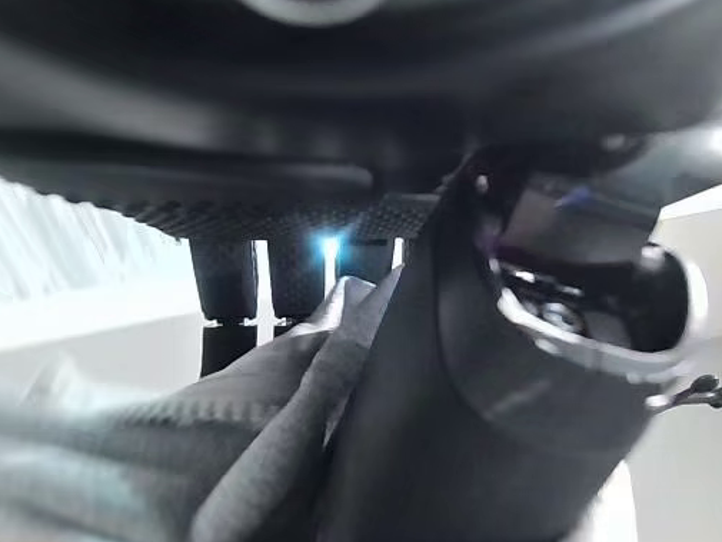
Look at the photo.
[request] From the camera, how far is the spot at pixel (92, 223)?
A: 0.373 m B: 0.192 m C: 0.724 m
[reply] C: 0.724 m
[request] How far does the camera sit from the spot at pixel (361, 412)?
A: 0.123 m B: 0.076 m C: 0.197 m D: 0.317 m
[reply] B: 0.076 m
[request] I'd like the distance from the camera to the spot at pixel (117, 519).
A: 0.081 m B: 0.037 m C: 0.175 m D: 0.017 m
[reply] A: 0.081 m
